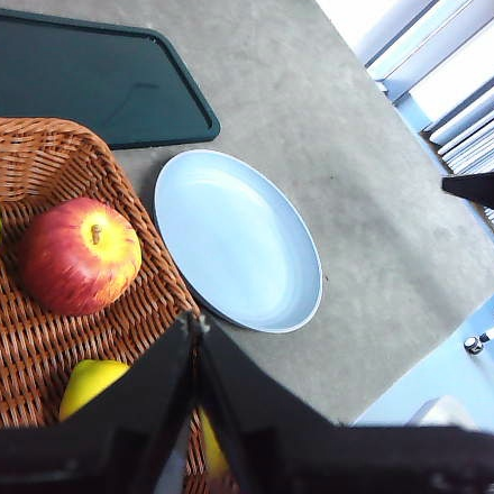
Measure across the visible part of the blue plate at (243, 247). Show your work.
Real size ≈ 20.2 cm
Opposite edges: (183, 152), (294, 330)
Apparent size = √((294 - 183)² + (330 - 152)²) = 210 px
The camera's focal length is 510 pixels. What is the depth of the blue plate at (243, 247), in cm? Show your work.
Depth = focal length · real size / apparent size = 510 · 20.2 / 210 = 49.1 cm
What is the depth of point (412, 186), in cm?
84.6
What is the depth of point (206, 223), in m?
0.502
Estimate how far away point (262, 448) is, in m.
0.062
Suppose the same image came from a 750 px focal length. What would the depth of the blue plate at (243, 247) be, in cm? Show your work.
Depth = focal length · real size / apparent size = 750 · 20.2 / 210 = 72.1 cm
